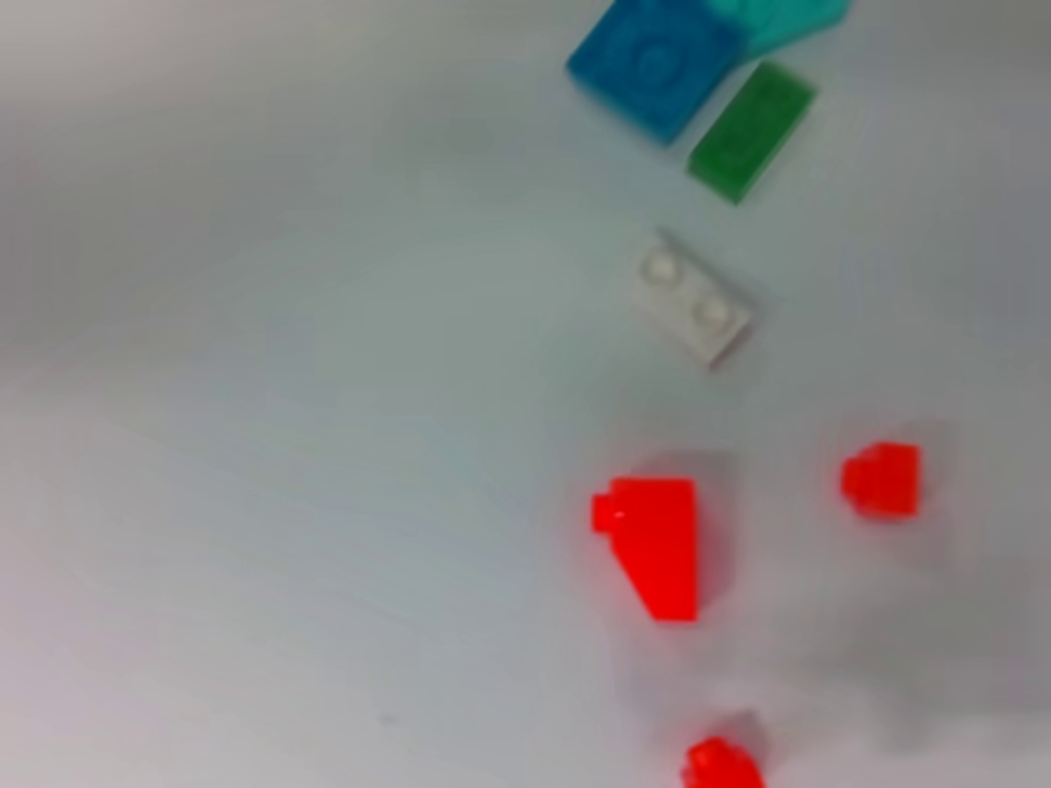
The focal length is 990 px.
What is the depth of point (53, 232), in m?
0.26
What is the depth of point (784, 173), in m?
0.25
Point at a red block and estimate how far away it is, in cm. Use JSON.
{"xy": [647, 516], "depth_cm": 22.1}
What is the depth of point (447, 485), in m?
0.24
